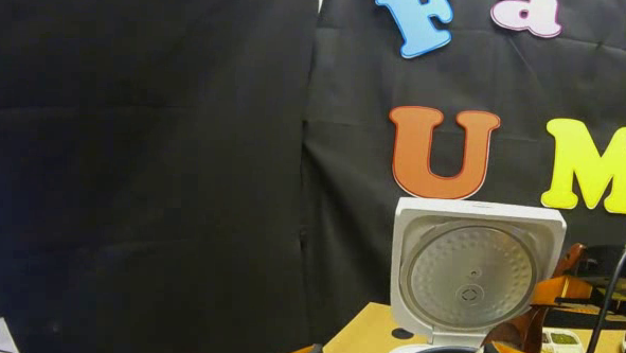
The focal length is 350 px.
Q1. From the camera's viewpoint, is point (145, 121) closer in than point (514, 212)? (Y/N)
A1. N

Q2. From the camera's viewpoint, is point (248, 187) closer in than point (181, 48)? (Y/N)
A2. N

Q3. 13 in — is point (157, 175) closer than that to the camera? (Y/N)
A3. N

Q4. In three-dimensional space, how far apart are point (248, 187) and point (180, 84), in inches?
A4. 14.1 in

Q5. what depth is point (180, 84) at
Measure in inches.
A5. 29.3 in

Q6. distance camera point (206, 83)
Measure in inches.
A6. 31.2 in

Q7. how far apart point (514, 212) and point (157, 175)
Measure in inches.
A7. 28.3 in

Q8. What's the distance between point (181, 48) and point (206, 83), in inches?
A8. 4.9 in

